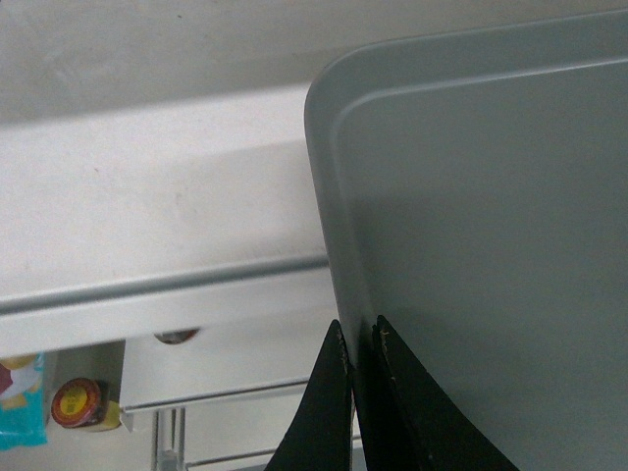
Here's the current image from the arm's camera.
Can you tell how far the spot at 576,268 is from the camera in inches? -> 4.3 inches.
Can you tell how far the spot at 175,267 is from the camera in inches? -> 8.4 inches.
Can you tell how far the spot at 340,370 is from the camera in inches? -> 3.1 inches.
